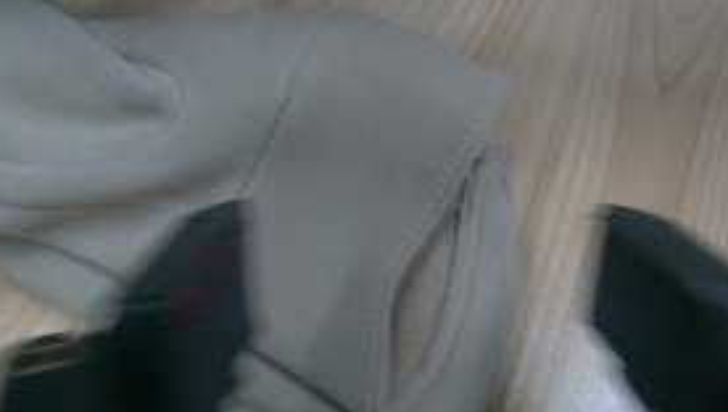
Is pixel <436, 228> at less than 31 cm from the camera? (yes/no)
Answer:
yes
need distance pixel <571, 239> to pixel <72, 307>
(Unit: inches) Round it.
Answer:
5 in
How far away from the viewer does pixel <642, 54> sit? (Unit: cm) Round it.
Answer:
18 cm
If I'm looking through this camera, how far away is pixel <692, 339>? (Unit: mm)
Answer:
69 mm
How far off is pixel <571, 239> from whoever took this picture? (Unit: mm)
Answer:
146 mm
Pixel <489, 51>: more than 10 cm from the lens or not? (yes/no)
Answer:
yes
